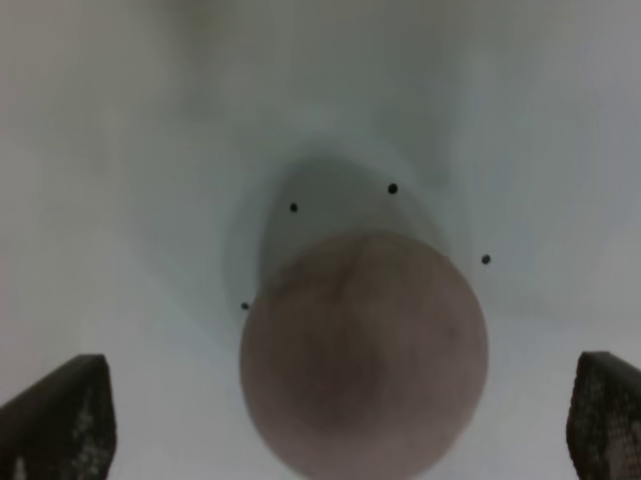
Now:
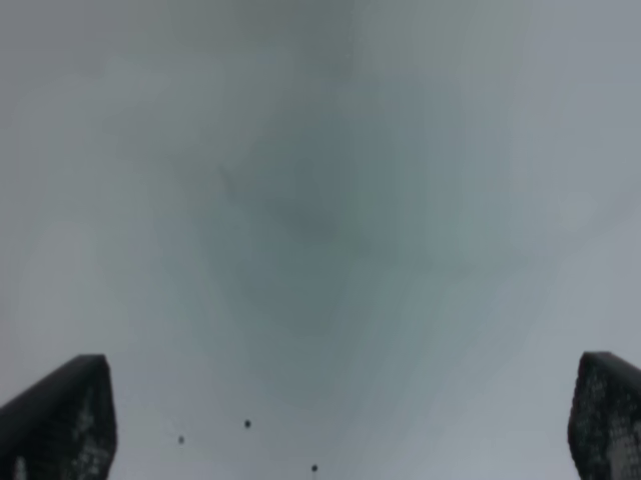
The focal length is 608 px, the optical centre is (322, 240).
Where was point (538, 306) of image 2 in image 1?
out of view
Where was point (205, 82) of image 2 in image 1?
out of view
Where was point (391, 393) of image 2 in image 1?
[569, 145]
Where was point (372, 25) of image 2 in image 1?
out of view
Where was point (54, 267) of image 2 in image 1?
out of view
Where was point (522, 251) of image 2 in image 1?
out of view
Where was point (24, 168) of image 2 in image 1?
out of view
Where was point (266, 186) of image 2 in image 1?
out of view
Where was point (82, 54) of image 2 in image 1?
out of view
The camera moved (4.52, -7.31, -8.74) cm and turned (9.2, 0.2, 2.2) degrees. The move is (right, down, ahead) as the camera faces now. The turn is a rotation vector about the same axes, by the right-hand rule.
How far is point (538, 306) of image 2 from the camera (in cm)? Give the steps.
Match in image 1: out of view, so can't triangulate
Depth by eye ≈ 28.4 cm
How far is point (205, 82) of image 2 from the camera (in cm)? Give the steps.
Match in image 1: out of view, so can't triangulate
Depth by eye ≈ 28.0 cm
